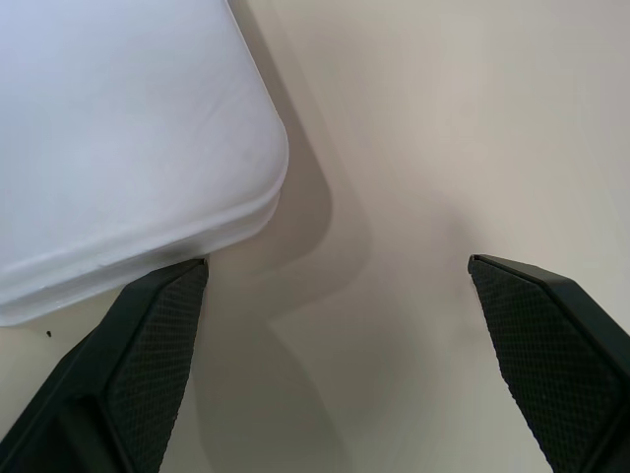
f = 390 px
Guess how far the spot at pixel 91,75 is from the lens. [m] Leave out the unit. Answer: 0.087
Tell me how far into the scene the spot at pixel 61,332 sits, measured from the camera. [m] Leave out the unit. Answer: 0.091
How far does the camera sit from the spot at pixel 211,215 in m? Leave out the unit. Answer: 0.082
